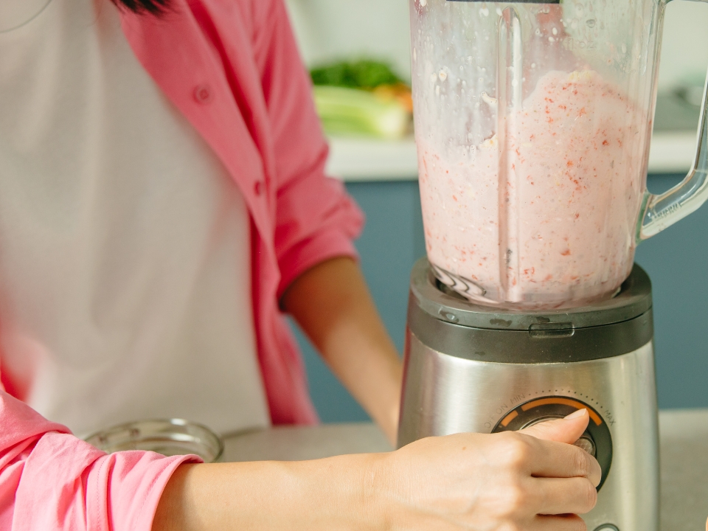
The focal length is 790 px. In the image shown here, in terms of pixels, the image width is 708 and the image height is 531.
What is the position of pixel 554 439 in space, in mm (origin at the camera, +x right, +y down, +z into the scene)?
(128, 111, 499)

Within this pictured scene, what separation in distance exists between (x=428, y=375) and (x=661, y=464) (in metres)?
0.27

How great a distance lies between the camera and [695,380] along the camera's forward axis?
166 centimetres

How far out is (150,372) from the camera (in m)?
0.81

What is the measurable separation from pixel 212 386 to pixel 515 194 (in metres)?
0.48

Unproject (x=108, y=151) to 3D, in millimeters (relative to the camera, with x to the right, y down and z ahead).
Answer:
(-224, -104, 733)

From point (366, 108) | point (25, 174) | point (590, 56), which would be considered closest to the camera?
point (590, 56)

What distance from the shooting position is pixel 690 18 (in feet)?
6.43

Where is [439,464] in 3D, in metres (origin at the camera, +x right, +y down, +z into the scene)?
(0.05, 0.12, 0.49)

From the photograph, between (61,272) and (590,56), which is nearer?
(590,56)

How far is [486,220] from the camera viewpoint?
1.72 ft

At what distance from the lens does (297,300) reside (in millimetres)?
895

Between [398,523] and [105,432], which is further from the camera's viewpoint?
[105,432]

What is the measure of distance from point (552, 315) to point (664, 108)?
1.46 metres

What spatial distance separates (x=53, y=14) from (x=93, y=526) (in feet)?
1.43

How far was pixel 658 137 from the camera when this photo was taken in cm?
156

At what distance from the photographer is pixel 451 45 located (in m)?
0.51

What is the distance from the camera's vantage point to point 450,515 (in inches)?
19.0

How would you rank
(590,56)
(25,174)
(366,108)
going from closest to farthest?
(590,56)
(25,174)
(366,108)

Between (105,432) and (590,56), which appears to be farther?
(105,432)

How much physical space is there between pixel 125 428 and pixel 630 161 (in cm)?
47

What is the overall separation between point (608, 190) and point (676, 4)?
5.41 feet

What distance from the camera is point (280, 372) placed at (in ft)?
3.03
